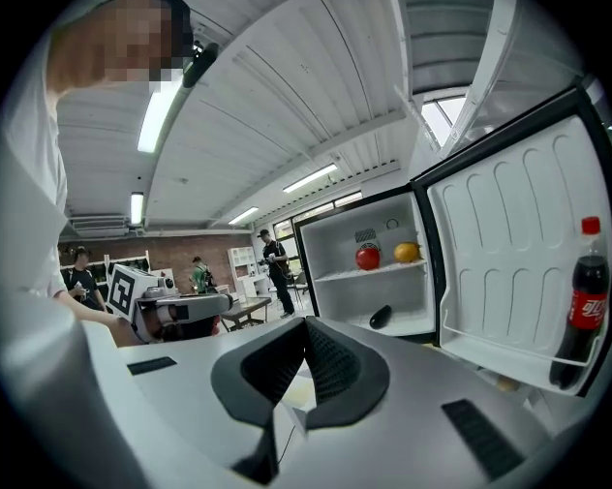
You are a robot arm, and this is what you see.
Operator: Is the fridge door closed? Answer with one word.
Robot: No
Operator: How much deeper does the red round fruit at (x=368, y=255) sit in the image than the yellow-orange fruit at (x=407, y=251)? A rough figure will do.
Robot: 6 cm
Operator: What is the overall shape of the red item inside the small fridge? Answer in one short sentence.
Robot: The red item is round.
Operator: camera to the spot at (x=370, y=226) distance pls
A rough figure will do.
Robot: 59 cm
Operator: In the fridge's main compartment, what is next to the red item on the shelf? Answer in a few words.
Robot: A yellow-orange fruit
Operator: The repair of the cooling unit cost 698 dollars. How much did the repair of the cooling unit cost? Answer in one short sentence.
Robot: The repair cost 698 dollars.
